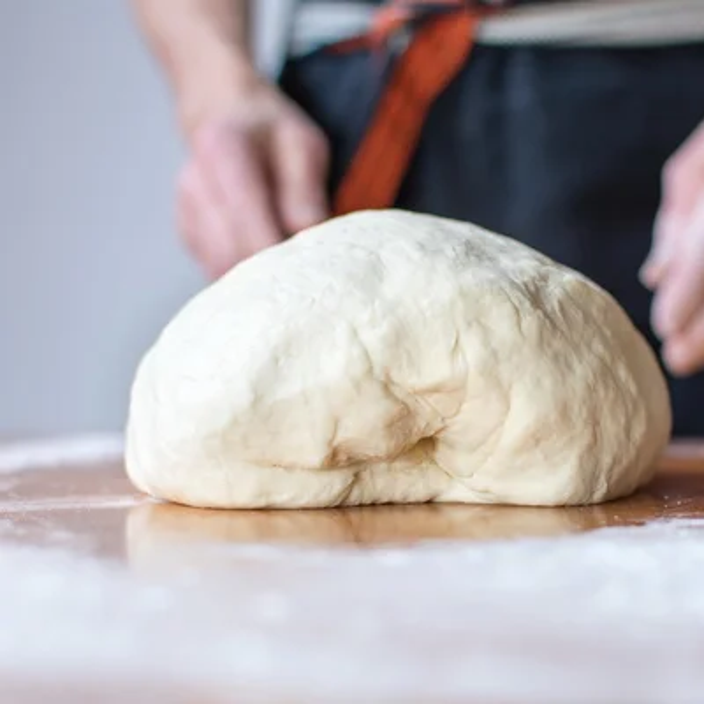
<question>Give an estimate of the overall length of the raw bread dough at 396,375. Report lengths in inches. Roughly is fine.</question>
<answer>10</answer>
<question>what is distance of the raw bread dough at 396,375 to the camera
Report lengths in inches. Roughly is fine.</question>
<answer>35</answer>
